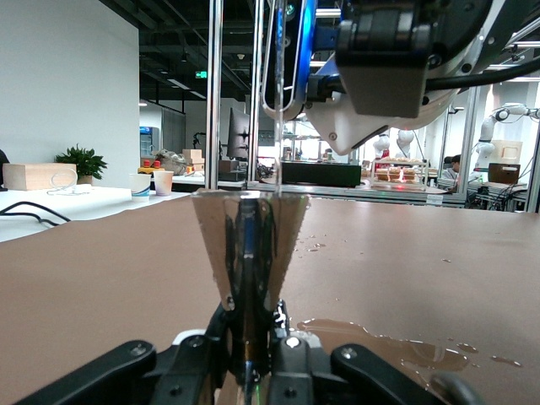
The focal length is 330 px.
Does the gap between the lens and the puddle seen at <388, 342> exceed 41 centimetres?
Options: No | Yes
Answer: No
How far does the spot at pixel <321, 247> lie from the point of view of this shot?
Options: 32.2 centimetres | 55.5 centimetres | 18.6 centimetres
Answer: 55.5 centimetres
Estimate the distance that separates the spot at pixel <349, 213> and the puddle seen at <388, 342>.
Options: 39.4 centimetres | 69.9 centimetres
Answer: 69.9 centimetres
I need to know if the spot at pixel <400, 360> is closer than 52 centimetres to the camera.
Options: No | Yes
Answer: Yes
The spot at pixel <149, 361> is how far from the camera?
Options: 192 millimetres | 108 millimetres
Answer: 108 millimetres
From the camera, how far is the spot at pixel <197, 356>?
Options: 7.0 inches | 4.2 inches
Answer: 4.2 inches
